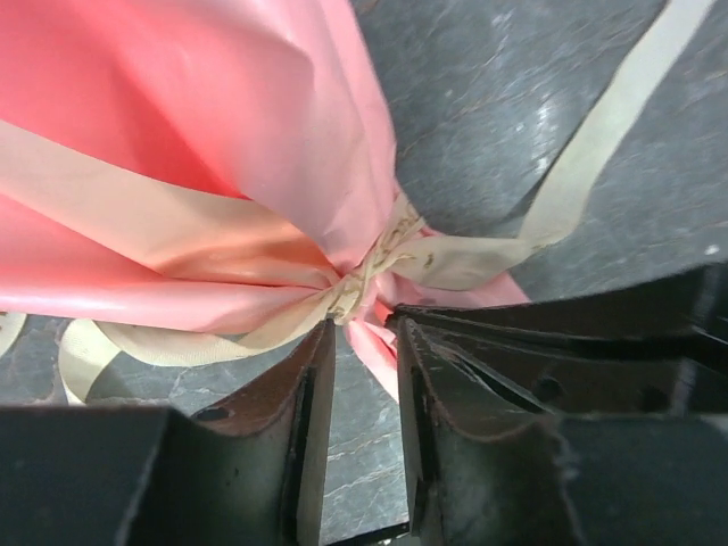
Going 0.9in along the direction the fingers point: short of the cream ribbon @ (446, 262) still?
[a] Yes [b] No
a
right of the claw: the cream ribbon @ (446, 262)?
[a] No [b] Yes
b
